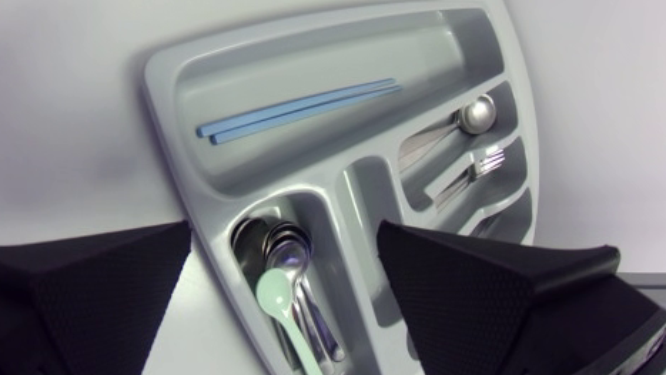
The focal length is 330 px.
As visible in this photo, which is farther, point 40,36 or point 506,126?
point 506,126

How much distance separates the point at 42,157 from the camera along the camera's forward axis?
0.391ft

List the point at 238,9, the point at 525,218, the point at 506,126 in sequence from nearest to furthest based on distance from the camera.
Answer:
the point at 238,9, the point at 506,126, the point at 525,218

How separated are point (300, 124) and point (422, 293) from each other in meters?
0.159

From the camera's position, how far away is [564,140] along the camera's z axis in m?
0.574

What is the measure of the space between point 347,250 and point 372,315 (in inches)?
2.19

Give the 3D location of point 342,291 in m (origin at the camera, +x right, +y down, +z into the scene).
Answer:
(0.008, 0.069, 0.206)

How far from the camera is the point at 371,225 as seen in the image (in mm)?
234

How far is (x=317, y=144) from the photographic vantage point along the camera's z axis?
0.217 metres

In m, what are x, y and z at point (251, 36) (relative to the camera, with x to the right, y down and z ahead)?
(-0.041, -0.079, 0.152)

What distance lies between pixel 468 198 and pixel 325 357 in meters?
0.220

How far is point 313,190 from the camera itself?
0.580ft

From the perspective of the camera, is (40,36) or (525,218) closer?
(40,36)

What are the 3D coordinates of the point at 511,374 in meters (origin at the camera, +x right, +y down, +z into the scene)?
(0.033, 0.034, 0.045)

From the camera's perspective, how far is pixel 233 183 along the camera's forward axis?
0.178m

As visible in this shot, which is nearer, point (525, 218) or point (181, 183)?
point (181, 183)

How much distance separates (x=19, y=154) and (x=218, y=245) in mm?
123

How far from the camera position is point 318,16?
0.172 metres

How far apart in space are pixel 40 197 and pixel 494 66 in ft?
1.365

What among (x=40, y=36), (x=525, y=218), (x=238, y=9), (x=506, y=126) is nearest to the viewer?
(x=40, y=36)

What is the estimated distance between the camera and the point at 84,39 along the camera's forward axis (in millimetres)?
128

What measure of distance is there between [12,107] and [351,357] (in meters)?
0.290

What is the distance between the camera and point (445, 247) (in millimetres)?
70
